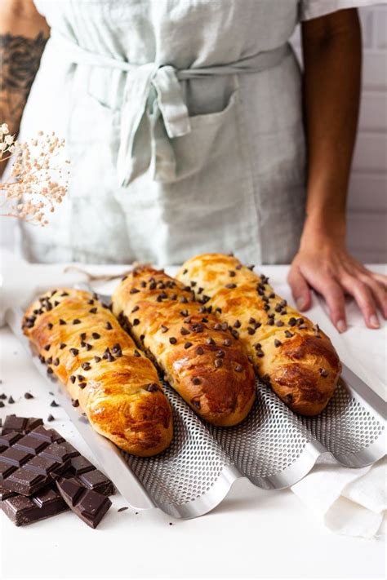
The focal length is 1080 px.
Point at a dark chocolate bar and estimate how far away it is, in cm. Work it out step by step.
Location: (83, 501)
Edges: (56, 480), (103, 516)
Size in pixels = sqrt((103 - 56)**2 + (516 - 480)**2) = 59 px
Real size ~ 5.8 cm
Depth = focal length * real size / size in pixels = 1080 * 5.8 / 59 = 106.2 cm
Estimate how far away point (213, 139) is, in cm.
154.1
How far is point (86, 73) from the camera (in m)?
1.541
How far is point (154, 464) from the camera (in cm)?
111.2
